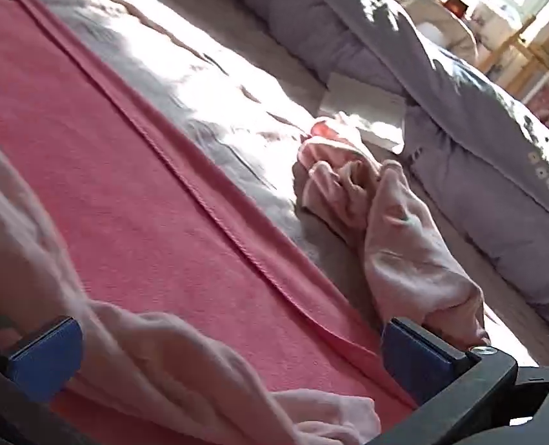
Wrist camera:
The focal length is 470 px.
> Estimate how far from the lens the spot at pixel (x=453, y=300) is.
about 15.1in
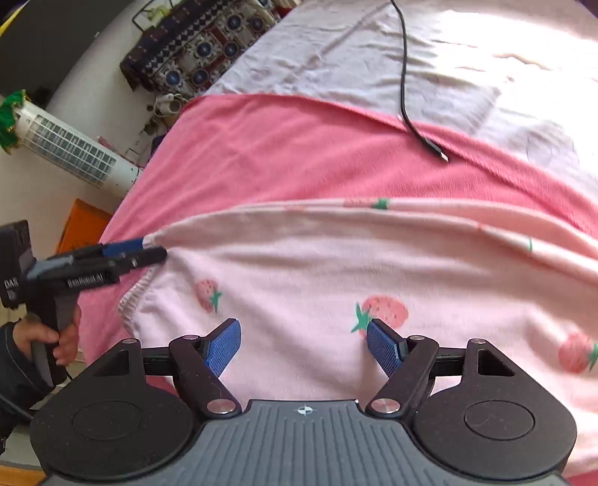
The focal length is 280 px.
> Estimate how far from the lens the spot at pixel (x=277, y=208) is.
about 8.7in
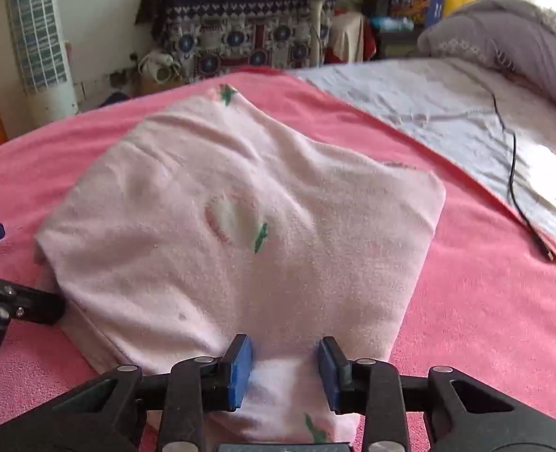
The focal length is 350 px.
> Estimate how far from the lens the spot at pixel (x=423, y=355) is.
about 7.1in
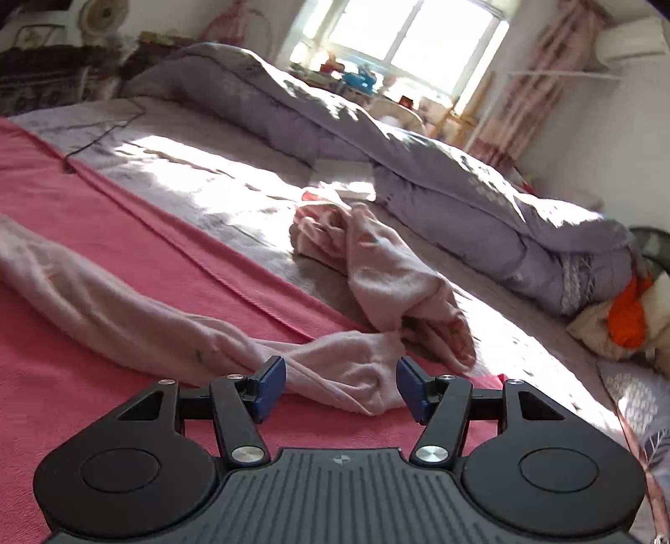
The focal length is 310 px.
> Estimate how far from the lens the spot at pixel (x=190, y=299) is.
about 9.5in
